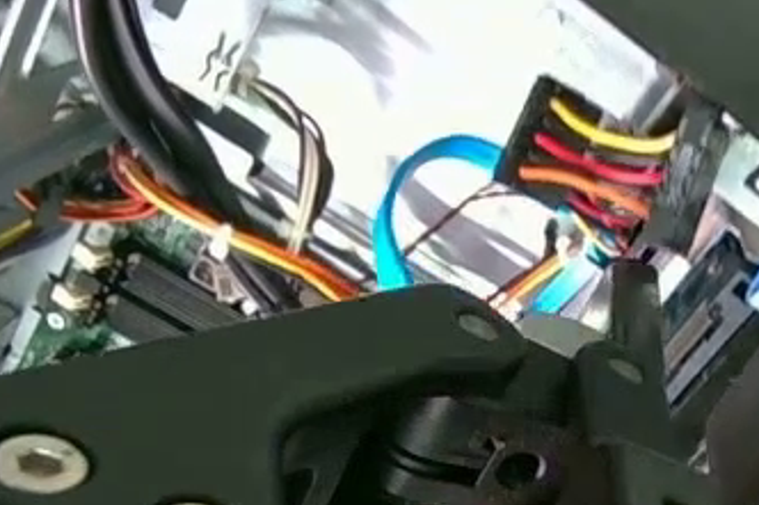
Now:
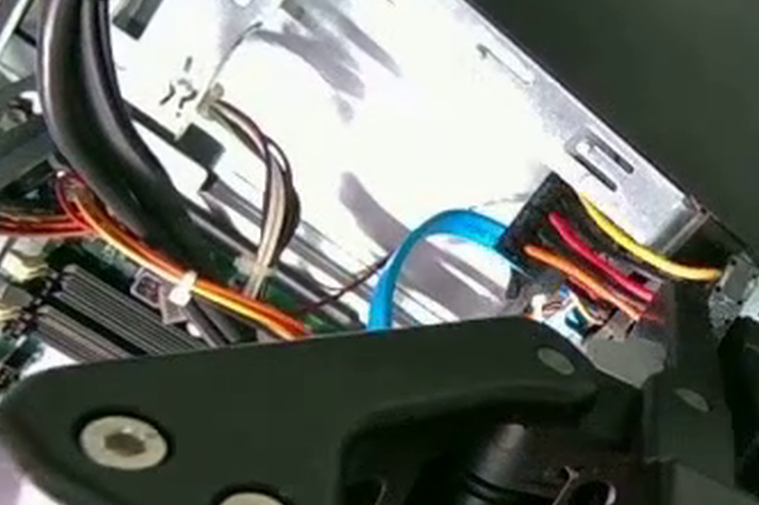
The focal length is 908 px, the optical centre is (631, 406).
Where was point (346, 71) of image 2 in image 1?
[378, 53]
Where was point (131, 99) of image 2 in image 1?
[170, 75]
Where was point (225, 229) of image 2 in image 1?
[274, 213]
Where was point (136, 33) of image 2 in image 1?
[172, 13]
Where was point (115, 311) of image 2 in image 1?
[175, 297]
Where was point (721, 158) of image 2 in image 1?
[687, 19]
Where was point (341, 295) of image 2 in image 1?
hidden
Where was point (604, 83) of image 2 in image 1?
out of view
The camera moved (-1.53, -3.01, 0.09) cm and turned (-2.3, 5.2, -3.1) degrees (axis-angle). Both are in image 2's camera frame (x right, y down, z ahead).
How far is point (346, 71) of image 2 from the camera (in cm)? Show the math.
Same point in image 1: (378, 53)
Lens distortion: small
Without the rotation = (378, 53) rotated by (2.3, -5.2, 3.1) degrees = (303, -17)
Disparity in y = -17 − 71 = -88 px
Pixels from centre = -17 − 406 = -423 px
Depth = (focal length × move down − pixels from centre × move ahead) / disparity = (908 × (-3.01) − (-423) × 0.09) / (-88) = (-2733.08 − (-38.07)) / (-88) = -2695.01 / (-88) = 30.6 cm
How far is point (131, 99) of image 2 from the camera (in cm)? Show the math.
Same point in image 1: (170, 75)
Lens distortion: small
Without the rotation = (170, 75) rotated by (2.3, -5.2, 3.1) degrees = (73, -14)
Disparity in y = -14 − 99 = -113 px
Pixels from centre = -14 − 406 = -420 px
Depth = (focal length × move down − pixels from centre × move ahead) / disparity = (908 × (-3.01) − (-420) × 0.09) / (-113) = (-2733.08 − (-37.8)) / (-113) = -2695.28 / (-113) = 23.9 cm
